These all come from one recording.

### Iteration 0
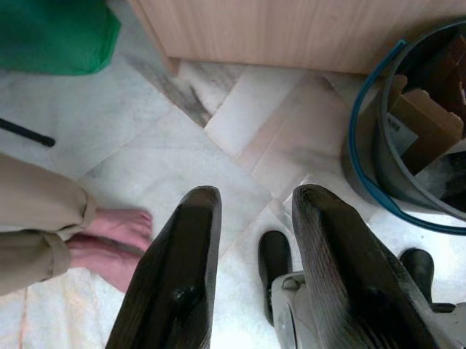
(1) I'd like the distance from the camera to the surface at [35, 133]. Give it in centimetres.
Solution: 68.8 centimeters.
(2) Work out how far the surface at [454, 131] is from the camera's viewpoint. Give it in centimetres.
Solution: 40.7 centimeters.
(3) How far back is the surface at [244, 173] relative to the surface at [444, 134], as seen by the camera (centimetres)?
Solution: 25.4 centimeters.
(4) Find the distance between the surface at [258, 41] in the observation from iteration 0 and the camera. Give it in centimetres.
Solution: 53.9 centimeters.

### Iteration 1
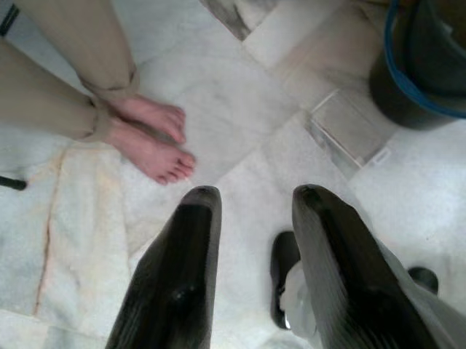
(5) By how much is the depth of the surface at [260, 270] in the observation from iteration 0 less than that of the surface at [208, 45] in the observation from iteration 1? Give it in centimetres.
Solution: 12.6 centimeters.
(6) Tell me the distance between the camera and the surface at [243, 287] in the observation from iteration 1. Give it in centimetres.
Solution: 64.1 centimeters.
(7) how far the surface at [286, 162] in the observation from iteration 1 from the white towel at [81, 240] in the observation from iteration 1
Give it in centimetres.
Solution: 51.3 centimeters.
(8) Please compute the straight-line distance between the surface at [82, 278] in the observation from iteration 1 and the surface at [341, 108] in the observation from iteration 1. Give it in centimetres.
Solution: 72.1 centimeters.
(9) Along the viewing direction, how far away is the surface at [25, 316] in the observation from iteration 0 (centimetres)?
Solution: 66.0 centimeters.
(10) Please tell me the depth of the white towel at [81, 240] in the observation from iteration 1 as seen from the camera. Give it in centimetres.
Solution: 68.3 centimeters.
